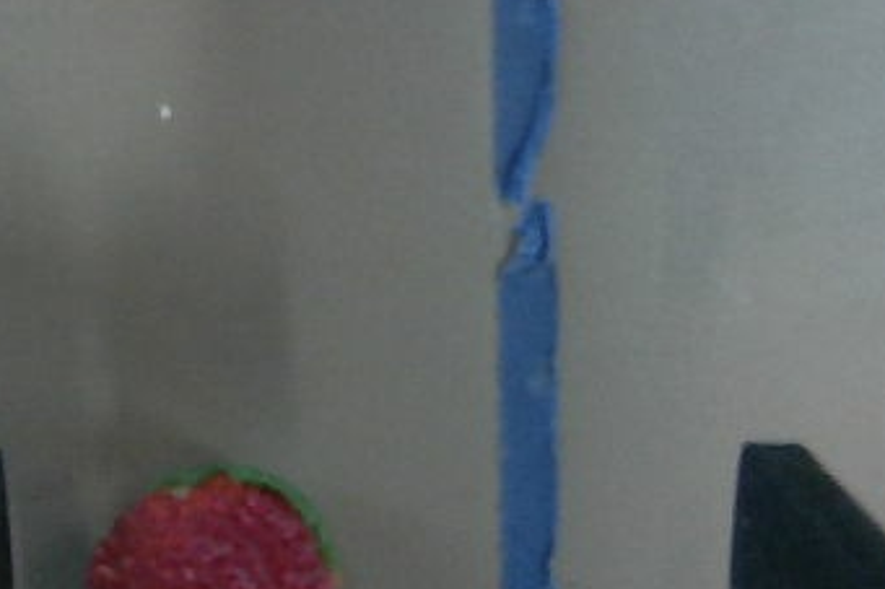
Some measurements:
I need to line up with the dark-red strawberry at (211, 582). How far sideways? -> left by 2.0 cm
